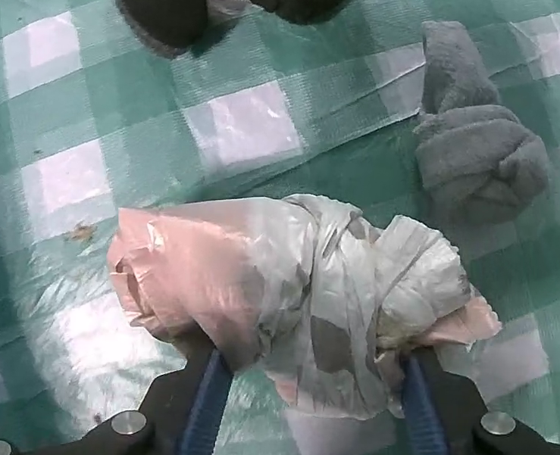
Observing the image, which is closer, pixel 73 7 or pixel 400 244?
pixel 400 244

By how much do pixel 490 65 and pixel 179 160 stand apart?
128 mm

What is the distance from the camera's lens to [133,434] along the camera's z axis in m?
0.074

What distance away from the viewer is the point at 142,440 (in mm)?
73

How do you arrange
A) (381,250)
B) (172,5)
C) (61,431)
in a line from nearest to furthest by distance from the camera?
1. (381,250)
2. (172,5)
3. (61,431)

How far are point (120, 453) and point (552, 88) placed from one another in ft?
0.655

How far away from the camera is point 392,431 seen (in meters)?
0.159

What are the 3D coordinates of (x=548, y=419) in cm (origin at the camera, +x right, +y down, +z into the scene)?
(11.2, 8.2, 16.0)

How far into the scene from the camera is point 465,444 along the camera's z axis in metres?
0.072

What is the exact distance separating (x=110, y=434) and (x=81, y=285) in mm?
95

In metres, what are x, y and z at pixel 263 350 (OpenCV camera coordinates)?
(-0.004, 0.030, 0.110)

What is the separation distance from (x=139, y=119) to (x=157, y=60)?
0.024m

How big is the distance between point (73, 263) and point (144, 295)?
0.059 metres

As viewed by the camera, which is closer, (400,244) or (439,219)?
(400,244)

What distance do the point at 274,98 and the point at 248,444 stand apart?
0.126 metres

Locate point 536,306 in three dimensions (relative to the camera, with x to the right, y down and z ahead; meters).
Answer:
(0.101, 0.032, 0.163)

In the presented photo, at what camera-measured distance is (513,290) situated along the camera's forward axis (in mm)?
163

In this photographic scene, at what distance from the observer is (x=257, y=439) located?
15.7 centimetres

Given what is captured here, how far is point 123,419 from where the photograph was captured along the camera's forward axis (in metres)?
0.078

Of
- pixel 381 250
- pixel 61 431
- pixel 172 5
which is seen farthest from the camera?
pixel 61 431

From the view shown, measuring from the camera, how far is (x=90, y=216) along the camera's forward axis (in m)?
0.159

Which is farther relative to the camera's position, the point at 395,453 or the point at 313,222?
the point at 395,453

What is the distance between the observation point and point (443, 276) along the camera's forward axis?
0.338ft
